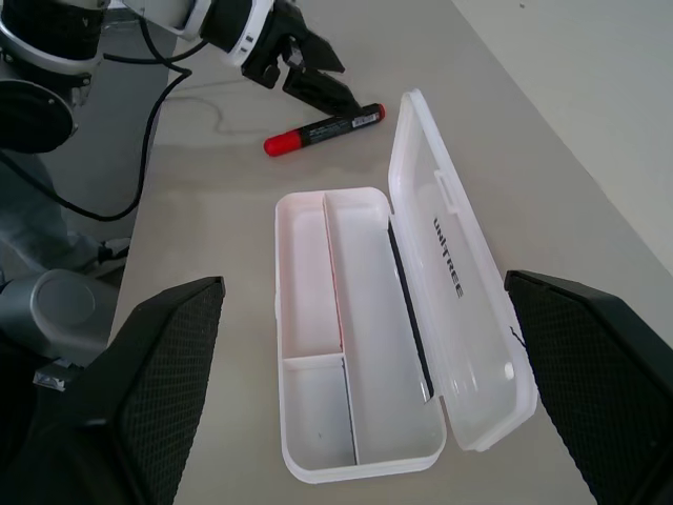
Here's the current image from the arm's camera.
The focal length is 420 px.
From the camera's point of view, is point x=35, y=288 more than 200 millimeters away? yes
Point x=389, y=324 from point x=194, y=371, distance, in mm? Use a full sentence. Point x=389, y=324 and point x=194, y=371 sit about 213 millimeters from each other.
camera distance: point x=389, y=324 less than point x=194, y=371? no
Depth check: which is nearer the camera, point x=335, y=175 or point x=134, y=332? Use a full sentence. Comparing point x=335, y=175 with point x=134, y=332, the nearer to the camera is point x=134, y=332.
